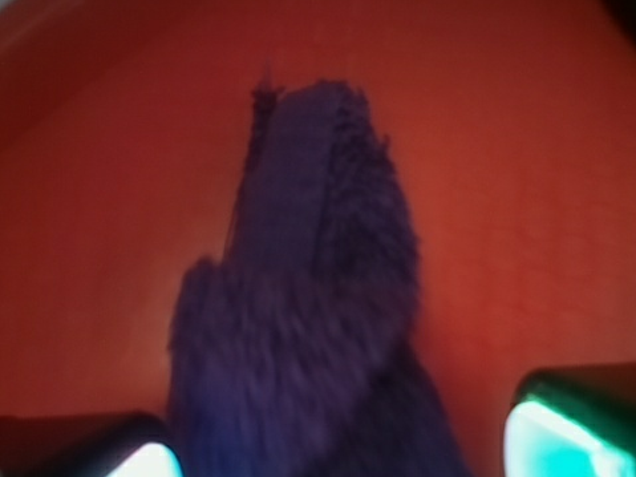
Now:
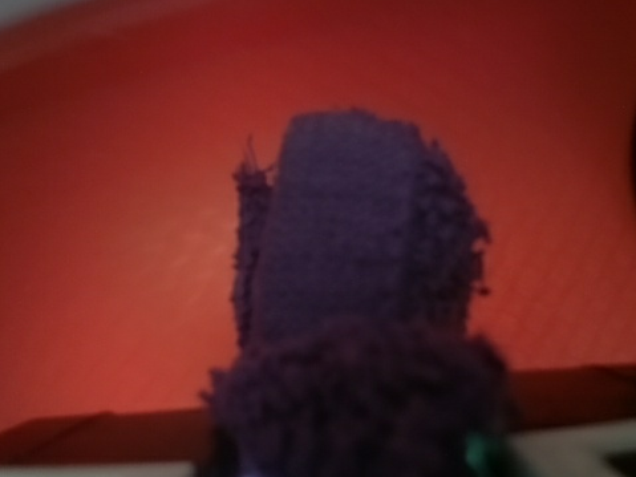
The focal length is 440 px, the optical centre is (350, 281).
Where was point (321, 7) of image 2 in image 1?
out of view
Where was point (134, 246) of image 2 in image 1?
[145, 312]
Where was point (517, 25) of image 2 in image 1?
out of view
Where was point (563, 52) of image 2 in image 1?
out of view
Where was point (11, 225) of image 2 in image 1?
out of view
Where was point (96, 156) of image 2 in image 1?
[58, 218]
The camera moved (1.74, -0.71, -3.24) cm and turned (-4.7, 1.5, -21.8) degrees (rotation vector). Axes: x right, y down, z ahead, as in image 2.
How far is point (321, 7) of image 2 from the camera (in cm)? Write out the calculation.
Same point in image 1: out of view, so can't triangulate
Depth by eye ≈ 12.0 cm
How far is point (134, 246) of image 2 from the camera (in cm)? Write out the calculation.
Same point in image 1: (145, 312)
Lens distortion: small
Without the rotation = (145, 312) rotated by (4.7, -1.5, 21.8) degrees = (140, 195)
Shift in y = 195 - 246 = -51 px
Pixels from centre = 195 - 281 = -86 px
Depth = (focal length × move down - pixels from centre × move ahead) / shift = (440 × (-0.71) - (-86) × (-3.24)) / (-51) = (-312.4 - 278.64) / (-51) = -591.04 / (-51) = 11.6 cm
